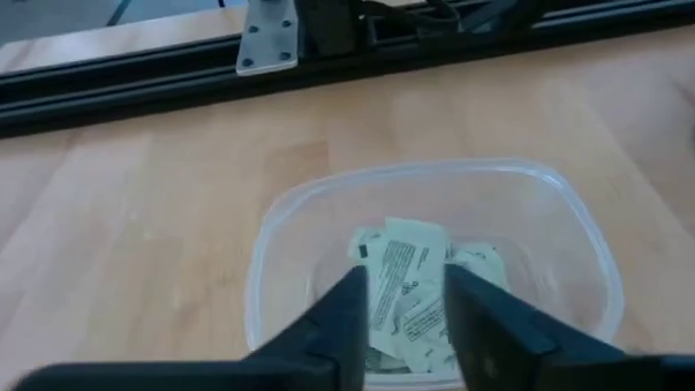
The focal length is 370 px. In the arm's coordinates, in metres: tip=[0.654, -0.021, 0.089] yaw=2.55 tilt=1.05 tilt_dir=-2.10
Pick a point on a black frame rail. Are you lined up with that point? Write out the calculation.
Black frame rail: at (179, 76)
Where the gripper would land if it went straight down: (408, 340)
Error right in the image ≈ -0.177 m
Error up in the image ≈ 0.233 m
Image right, in the arm's axes = (cos(yaw), sin(yaw)) = (cos(2.55), sin(2.55)) = (-0.830, 0.558)
Image up, in the arm's axes = (-sin(yaw), cos(yaw)) = (-0.558, -0.830)
Move = error right × image right + error up × image up = -0.177 × (-0.830, 0.558) + 0.233 × (-0.558, -0.830) = (0.017, -0.292) m
Target = tip + move = (0.654, -0.021) + (0.017, -0.292) = (0.671, -0.313) m
Distance to move = √(0.017² + (-0.292)²) = 0.292 m
Lined up (within 0.02 m)? 0.292 ≥ 0.02, so no
